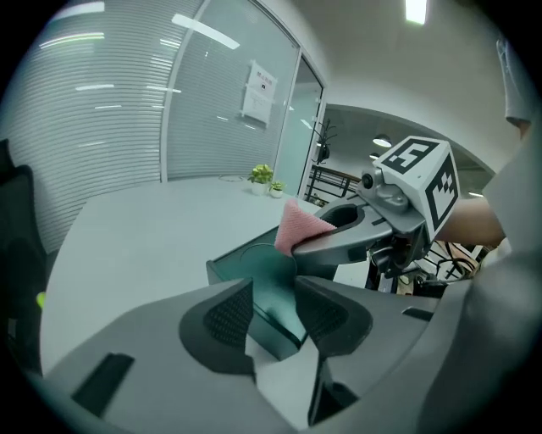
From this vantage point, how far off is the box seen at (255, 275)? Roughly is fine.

about 0.15 m

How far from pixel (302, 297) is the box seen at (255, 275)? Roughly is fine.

about 0.07 m

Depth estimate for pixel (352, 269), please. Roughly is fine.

about 0.27 m

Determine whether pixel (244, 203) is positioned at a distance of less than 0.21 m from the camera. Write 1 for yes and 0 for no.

0

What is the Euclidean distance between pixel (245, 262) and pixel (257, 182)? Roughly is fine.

about 0.50 m

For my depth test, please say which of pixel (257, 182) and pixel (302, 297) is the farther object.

pixel (257, 182)

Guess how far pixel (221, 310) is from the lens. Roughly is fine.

about 0.07 m

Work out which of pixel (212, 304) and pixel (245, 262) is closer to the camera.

pixel (212, 304)

